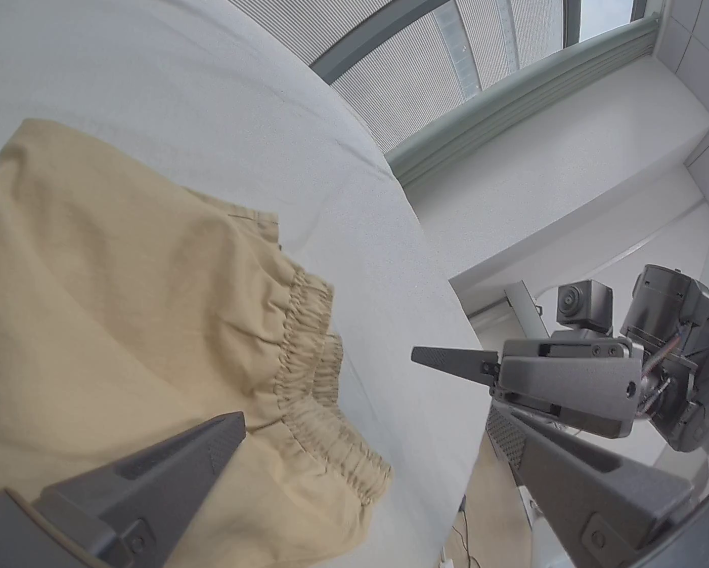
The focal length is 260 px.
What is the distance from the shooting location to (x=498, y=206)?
1653mm

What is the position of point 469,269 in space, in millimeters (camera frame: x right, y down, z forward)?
(821, -107, 1777)

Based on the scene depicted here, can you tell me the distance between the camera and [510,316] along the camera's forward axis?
2.150 m

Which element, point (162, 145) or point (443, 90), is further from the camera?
point (443, 90)

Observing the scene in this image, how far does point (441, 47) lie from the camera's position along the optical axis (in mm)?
1035

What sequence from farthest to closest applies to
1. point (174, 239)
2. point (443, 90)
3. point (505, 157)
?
point (505, 157) > point (443, 90) > point (174, 239)

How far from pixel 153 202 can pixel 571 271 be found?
2.679 metres

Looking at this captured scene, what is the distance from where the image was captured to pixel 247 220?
0.215 metres

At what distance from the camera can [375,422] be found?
24.4 cm

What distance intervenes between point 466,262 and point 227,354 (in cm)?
187.9

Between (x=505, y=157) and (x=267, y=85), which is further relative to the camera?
(x=505, y=157)

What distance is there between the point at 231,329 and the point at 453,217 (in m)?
1.919

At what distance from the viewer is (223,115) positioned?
0.881ft

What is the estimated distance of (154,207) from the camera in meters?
0.115

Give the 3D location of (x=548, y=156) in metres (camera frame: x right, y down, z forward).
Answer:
(1.355, -0.896, 1.459)

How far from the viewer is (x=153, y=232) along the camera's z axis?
0.111 meters

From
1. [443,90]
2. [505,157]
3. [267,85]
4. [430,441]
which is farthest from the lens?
[505,157]

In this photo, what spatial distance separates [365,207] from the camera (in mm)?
540

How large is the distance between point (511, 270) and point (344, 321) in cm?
232.2

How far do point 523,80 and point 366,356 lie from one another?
1927mm

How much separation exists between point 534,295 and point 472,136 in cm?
145.4

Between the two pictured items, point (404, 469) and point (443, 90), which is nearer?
point (404, 469)

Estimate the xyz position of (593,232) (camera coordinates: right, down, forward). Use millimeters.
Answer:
(2095, -453, 1763)
